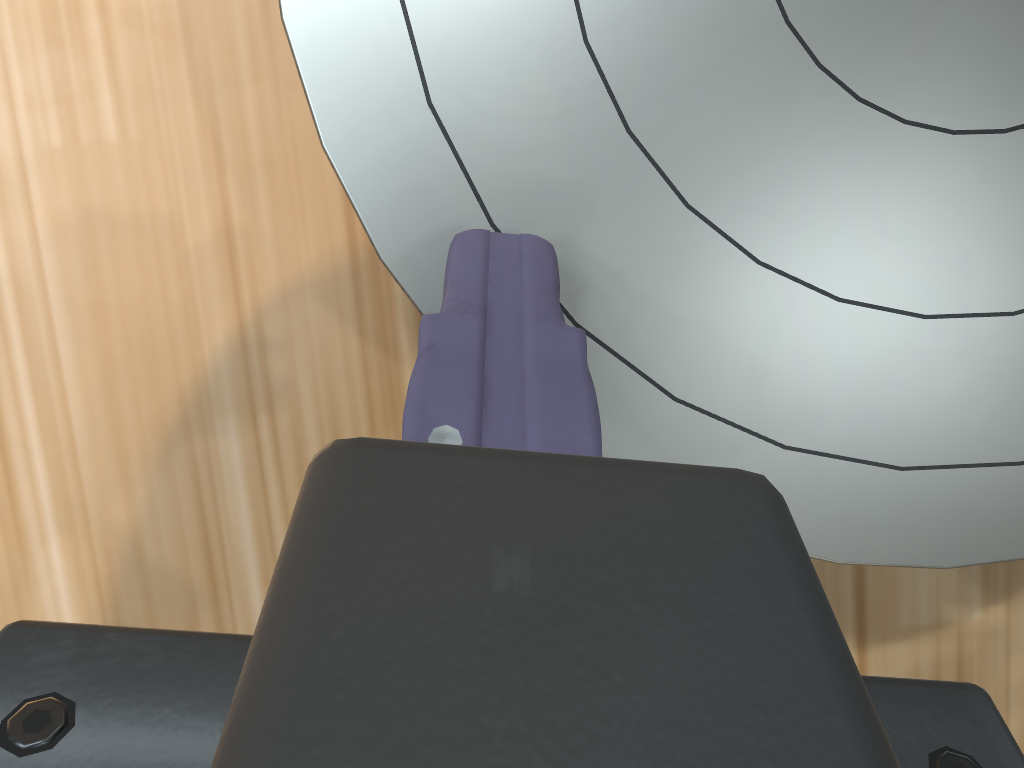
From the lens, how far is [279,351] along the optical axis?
0.286m

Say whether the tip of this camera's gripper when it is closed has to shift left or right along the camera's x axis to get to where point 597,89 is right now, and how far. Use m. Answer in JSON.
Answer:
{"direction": "right", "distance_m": 0.020}

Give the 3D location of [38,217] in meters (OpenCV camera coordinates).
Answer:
(-0.165, -0.058, 0.275)

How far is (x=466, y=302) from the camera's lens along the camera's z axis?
134 mm

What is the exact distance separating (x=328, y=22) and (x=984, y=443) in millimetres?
172

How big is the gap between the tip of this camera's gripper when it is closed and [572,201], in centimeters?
2.1

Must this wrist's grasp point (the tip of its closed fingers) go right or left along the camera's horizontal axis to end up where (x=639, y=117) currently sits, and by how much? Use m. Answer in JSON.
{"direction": "right", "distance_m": 0.029}

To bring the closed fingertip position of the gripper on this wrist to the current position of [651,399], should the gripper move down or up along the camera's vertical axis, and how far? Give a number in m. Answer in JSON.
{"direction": "down", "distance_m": 0.028}

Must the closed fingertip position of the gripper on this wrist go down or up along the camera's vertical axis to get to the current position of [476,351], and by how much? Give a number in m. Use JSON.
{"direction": "down", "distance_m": 0.019}

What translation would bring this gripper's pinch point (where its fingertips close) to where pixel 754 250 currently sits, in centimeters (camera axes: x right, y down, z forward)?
(5.6, -0.5, 0.6)

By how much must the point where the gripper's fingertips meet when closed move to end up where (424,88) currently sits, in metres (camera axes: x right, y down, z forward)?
(-0.016, -0.037, -0.003)

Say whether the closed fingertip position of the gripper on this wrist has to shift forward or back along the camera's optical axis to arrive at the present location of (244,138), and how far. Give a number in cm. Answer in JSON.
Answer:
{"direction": "forward", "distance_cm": 10.8}

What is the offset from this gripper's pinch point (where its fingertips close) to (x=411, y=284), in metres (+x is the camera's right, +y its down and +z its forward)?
(-0.019, 0.003, 0.003)

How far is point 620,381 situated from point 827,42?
84 mm

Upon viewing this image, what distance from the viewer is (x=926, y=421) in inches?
7.10

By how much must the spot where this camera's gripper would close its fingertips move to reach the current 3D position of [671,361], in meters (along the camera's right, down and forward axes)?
(0.038, 0.019, 0.008)

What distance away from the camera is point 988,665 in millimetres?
318

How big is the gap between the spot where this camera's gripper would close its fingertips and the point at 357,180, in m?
0.035

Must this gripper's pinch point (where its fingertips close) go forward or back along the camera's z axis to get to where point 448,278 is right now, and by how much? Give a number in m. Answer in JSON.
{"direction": "back", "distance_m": 0.022}

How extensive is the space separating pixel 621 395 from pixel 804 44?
84 mm
